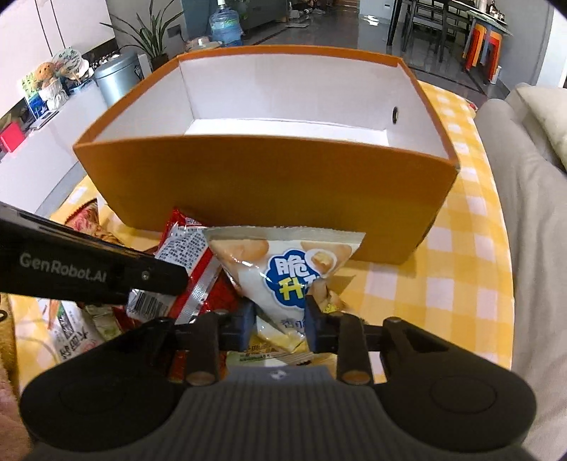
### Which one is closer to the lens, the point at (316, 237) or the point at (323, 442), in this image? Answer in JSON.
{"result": "point at (323, 442)"}

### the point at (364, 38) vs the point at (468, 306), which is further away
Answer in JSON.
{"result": "point at (364, 38)"}

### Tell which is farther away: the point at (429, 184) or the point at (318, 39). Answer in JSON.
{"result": "point at (318, 39)"}

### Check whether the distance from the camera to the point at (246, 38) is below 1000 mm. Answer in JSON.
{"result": false}

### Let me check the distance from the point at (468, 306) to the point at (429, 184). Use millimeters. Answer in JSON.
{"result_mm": 130}

